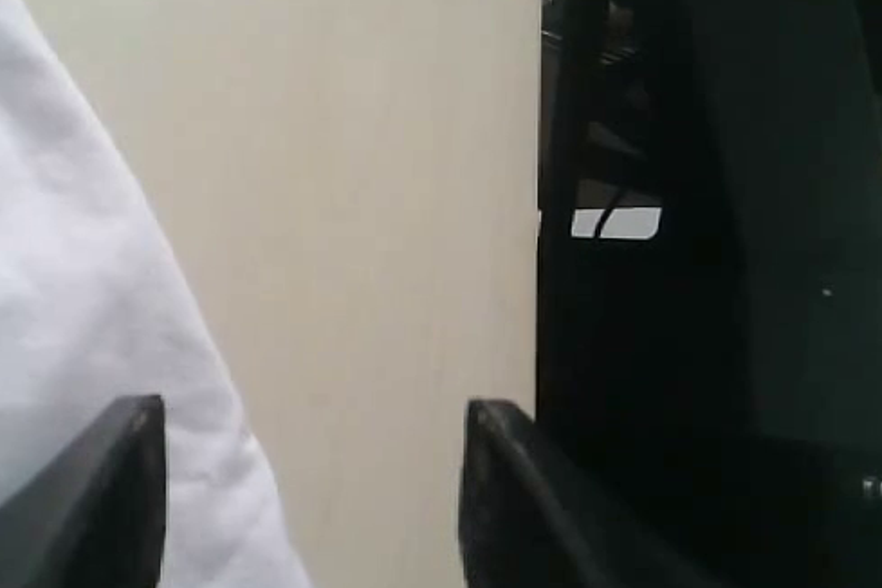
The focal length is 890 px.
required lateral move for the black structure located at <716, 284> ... right
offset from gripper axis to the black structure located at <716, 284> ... right: 7.0 in, then down: 3.6 in
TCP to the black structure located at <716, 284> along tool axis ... 10.4 in
